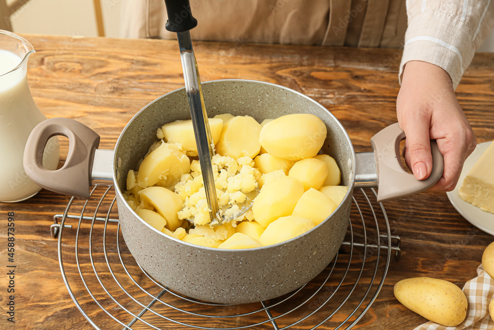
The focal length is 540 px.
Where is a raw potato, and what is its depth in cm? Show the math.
Location: (432, 300)
Edge pixels: (395, 285), (466, 311)
Size in the image = √((466 − 395)² + (311 − 285)²) = 76 px
Actual size ≈ 6.5 cm
Distance = focal length × actual size / size in the image = 540 × 6.5 / 76 = 46.2 cm
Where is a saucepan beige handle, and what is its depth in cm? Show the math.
Location: (392, 168)
Edge pixels: (357, 160), (441, 175)
Size in the image = √((441 − 357)² + (175 − 160)²) = 85 px
Actual size ≈ 7.0 cm
Distance = focal length × actual size / size in the image = 540 × 7.0 / 85 = 44.5 cm
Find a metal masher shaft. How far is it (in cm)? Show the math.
Location: (199, 119)
Edge pixels: (184, 32), (215, 217)
Size in the image = √((215 − 184)² + (217 − 32)²) = 188 px
Actual size ≈ 14.8 cm
Distance = focal length × actual size / size in the image = 540 × 14.8 / 188 = 42.5 cm
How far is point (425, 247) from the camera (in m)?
0.522
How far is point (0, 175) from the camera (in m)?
0.520
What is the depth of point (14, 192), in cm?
53.4
